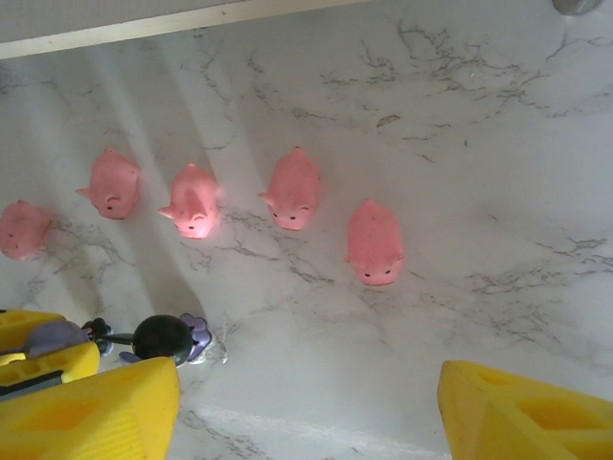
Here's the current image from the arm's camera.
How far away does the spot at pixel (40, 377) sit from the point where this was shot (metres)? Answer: 0.203 metres.
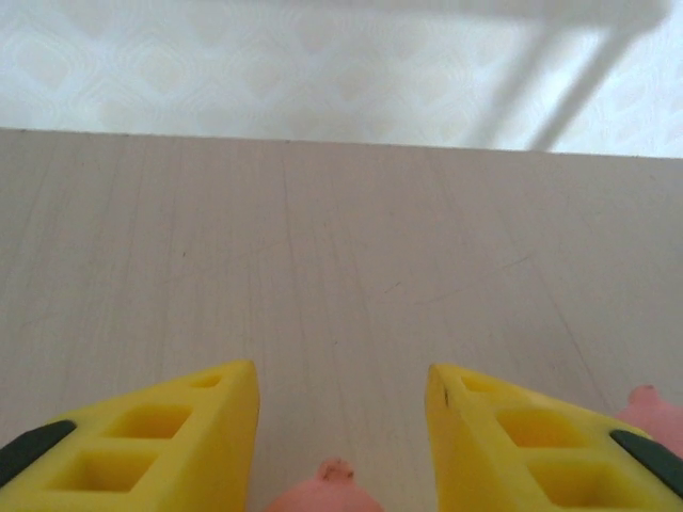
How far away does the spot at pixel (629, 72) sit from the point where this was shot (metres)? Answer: 0.341 metres.
